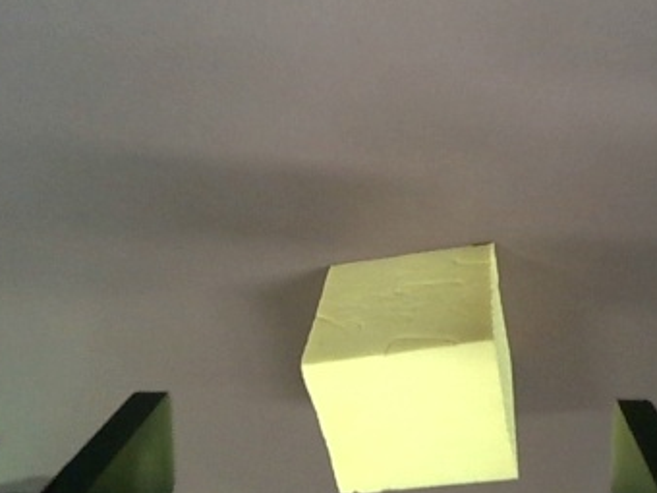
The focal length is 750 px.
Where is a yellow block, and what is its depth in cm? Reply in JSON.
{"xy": [410, 368], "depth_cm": 23.8}
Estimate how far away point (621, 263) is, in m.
0.29
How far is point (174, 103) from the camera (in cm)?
26.7
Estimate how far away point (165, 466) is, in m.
0.15
